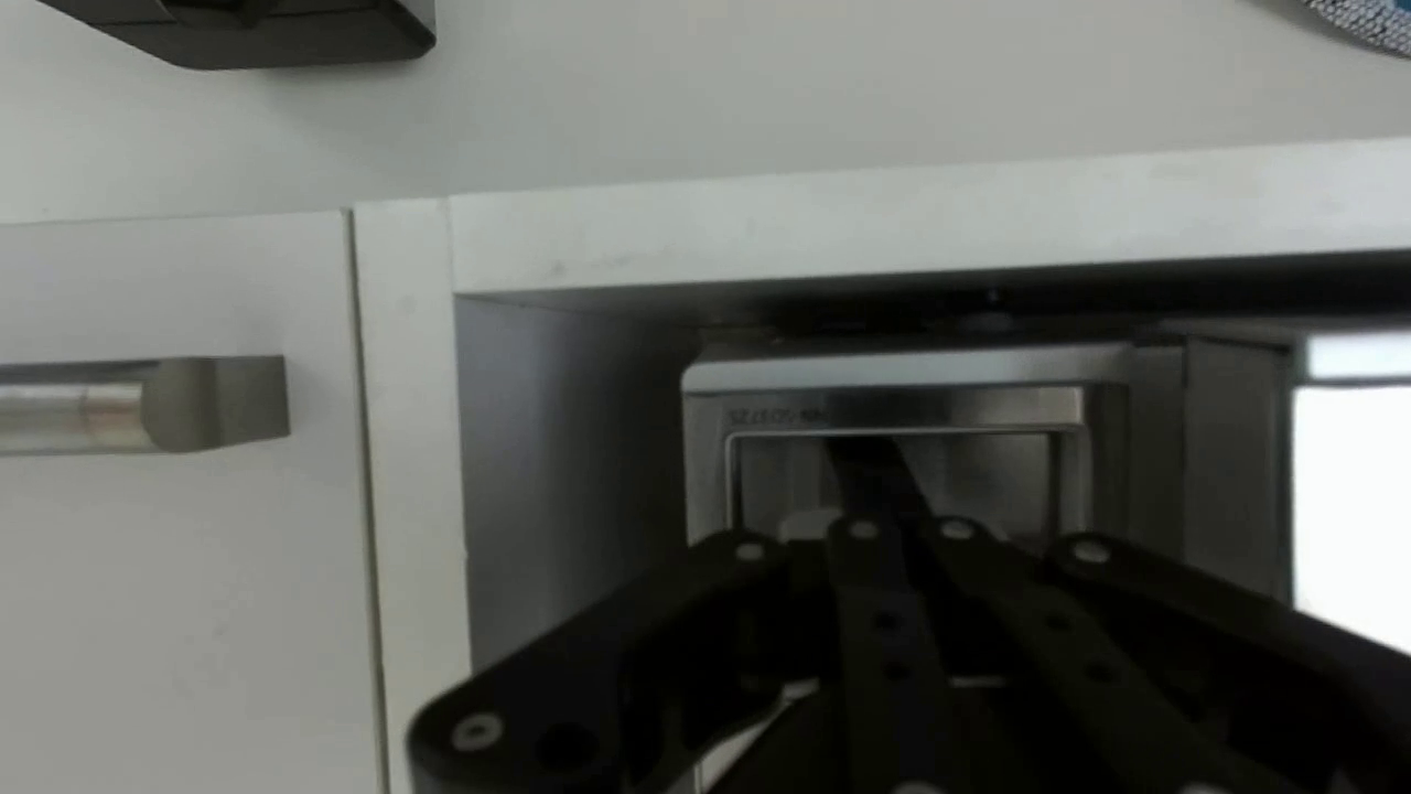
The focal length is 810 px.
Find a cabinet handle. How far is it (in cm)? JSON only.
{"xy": [143, 407], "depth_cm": 13.0}
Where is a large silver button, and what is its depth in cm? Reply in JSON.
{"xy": [997, 479], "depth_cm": 15.6}
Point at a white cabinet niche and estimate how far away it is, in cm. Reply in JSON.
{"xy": [518, 462], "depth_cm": 19.0}
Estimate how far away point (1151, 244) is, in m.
0.135
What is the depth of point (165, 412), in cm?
13.3
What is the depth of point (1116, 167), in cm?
13.4
